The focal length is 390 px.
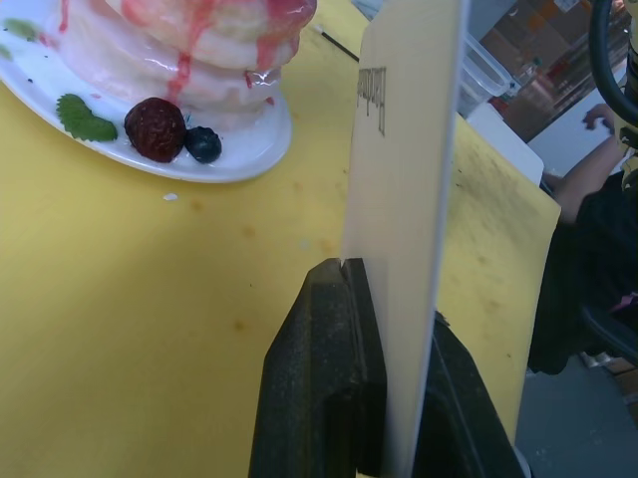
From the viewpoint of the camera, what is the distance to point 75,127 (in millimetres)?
118

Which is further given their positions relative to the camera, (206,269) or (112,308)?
(206,269)

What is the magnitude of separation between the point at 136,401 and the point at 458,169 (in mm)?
290

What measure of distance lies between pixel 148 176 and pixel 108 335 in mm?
60

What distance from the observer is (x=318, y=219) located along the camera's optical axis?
0.179 metres

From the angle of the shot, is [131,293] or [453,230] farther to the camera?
[453,230]

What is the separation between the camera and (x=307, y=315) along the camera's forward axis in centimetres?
6.8

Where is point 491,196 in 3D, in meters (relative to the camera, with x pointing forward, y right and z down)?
(0.330, 0.145, -0.036)

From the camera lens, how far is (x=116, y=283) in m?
0.111

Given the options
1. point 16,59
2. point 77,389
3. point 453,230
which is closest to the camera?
point 77,389

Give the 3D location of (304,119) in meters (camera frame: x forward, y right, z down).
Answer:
(0.218, -0.008, -0.067)

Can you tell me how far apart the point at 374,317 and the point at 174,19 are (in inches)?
4.13

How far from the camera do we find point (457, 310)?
0.204 m

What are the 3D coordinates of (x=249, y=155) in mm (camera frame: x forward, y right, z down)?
(159, -28, -34)

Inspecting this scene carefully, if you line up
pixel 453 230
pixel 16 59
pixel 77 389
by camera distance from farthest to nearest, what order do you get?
pixel 453 230 > pixel 16 59 > pixel 77 389

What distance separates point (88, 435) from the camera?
0.089m

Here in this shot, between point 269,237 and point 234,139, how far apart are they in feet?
0.136

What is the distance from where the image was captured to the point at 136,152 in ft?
0.413

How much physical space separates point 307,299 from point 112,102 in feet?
0.345

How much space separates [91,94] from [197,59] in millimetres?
38

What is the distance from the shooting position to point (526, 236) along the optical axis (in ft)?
1.066

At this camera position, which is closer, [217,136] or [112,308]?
[112,308]

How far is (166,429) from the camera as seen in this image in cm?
9.8
